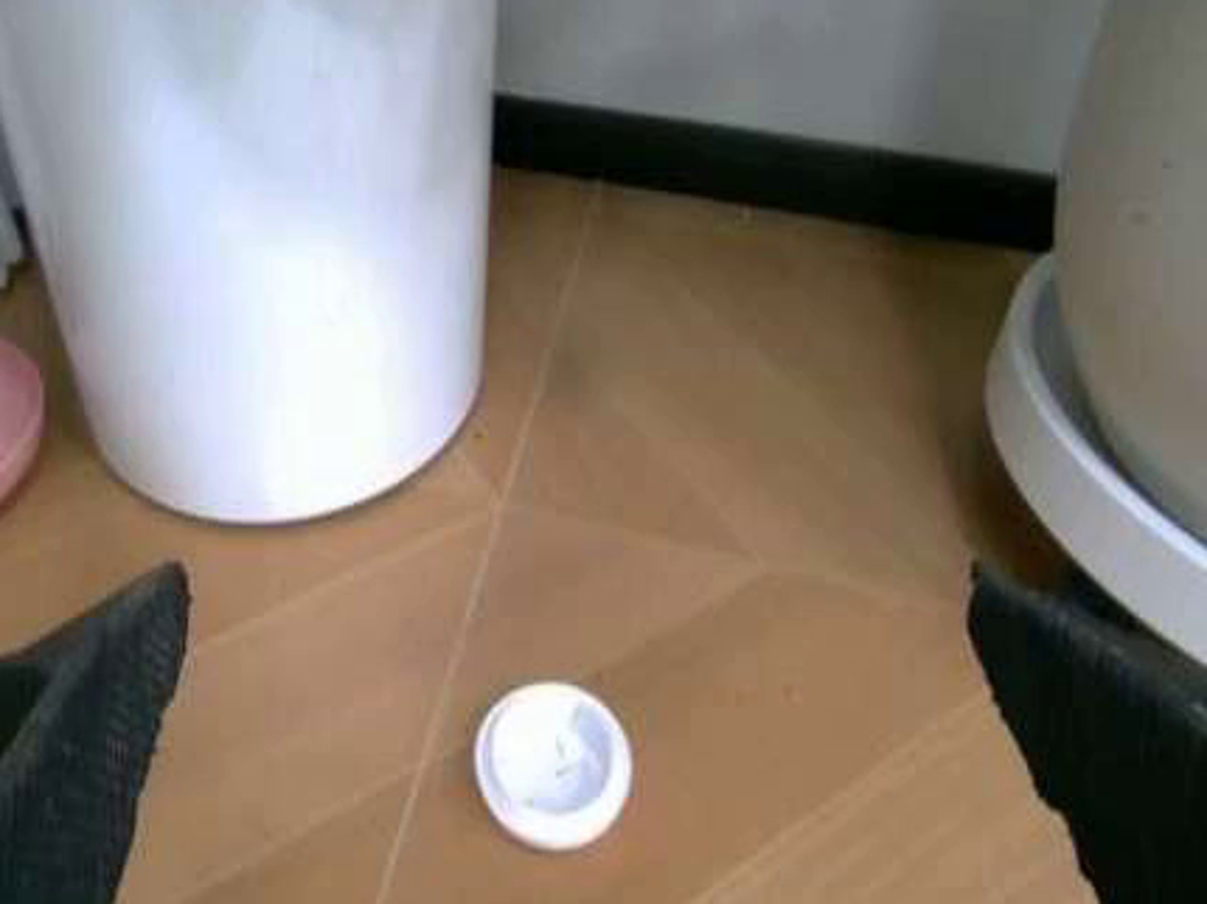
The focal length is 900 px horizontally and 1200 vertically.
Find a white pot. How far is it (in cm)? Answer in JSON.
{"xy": [242, 82], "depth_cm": 51.0}
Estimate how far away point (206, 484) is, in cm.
66.3
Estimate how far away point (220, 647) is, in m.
0.618
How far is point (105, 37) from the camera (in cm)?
49.9
